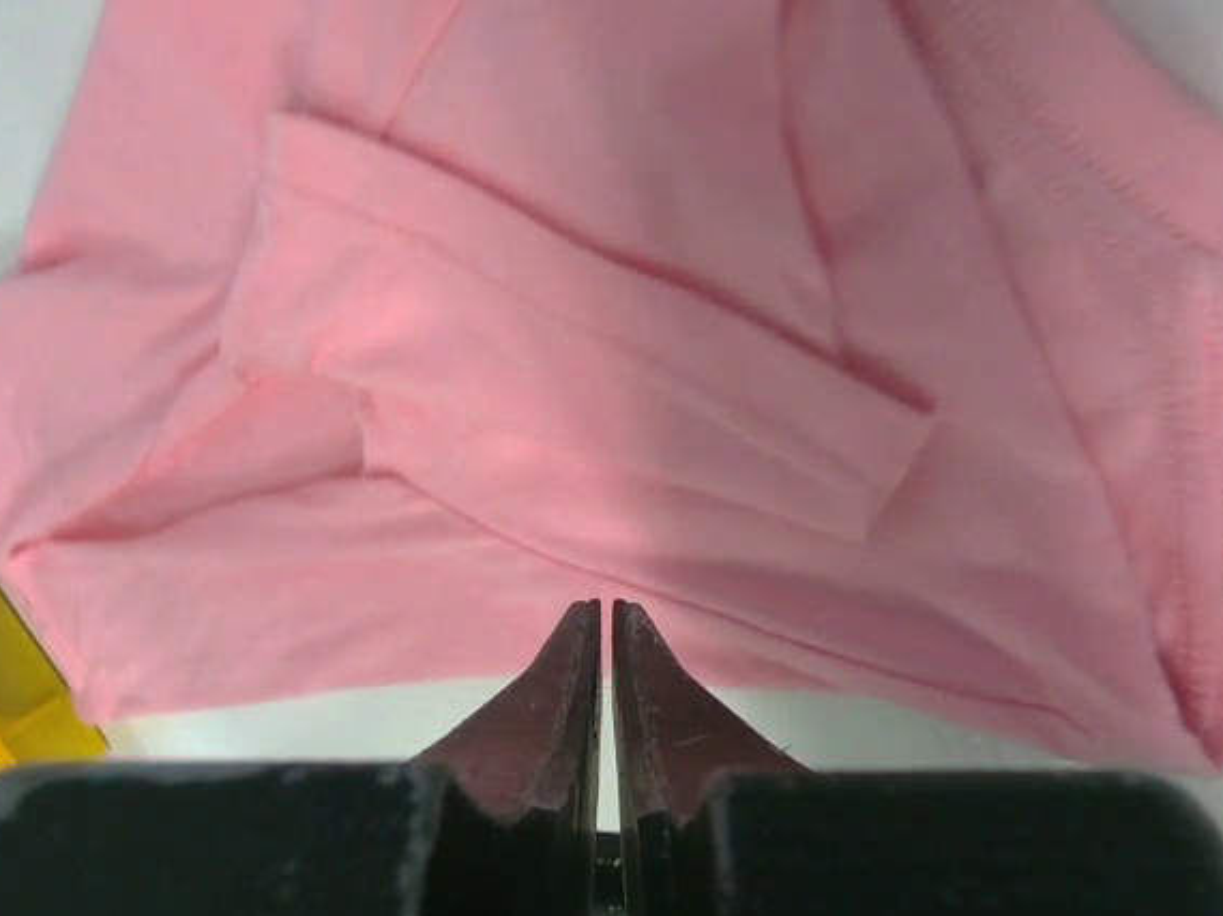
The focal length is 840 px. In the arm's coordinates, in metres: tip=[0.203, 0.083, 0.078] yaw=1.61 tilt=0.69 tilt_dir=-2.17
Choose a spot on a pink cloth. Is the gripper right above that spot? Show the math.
Pink cloth: at (805, 327)
Where the gripper would land: (757, 464)
Gap right in the picture: about 0.009 m
Gap up in the picture: about 0.036 m
Picture right, in the arm's axes = (cos(yaw), sin(yaw)) = (cos(1.61), sin(1.61)) = (-0.039, 0.999)
Picture up, in the arm's axes = (-sin(yaw), cos(yaw)) = (-0.999, -0.039)
Move = gap right * picture right + gap up * picture up = 0.009 * (-0.039, 0.999) + 0.036 * (-0.999, -0.039) = (-0.036, 0.008) m
New position = tip + move = (0.203, 0.083) + (-0.036, 0.008) = (0.167, 0.091) m
Length of the move = sqrt((-0.036)^2 + 0.008^2) = 0.037 m
Lined up (within 0.02 m)? 0.037 >= 0.02, so no
